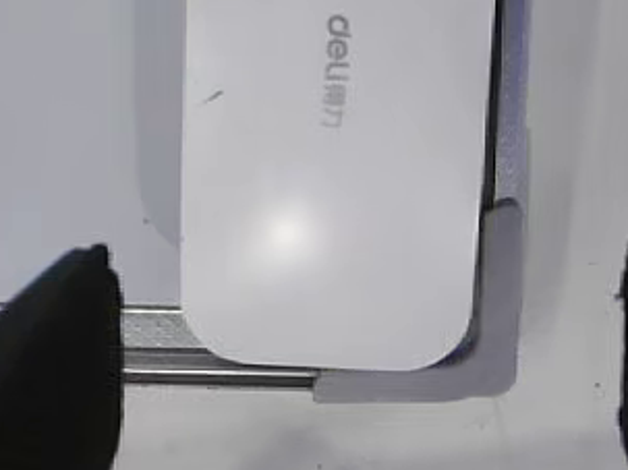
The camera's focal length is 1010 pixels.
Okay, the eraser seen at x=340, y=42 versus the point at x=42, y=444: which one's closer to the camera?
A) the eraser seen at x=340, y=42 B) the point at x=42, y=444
B) the point at x=42, y=444
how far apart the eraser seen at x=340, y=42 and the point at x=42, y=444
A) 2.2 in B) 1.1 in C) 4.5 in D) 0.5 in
C) 4.5 in
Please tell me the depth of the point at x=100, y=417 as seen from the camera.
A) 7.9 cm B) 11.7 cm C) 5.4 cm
B) 11.7 cm
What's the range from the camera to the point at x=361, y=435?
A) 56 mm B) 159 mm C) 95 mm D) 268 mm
D) 268 mm
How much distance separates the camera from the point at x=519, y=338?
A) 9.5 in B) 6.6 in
A) 9.5 in
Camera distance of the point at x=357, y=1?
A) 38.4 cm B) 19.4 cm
B) 19.4 cm
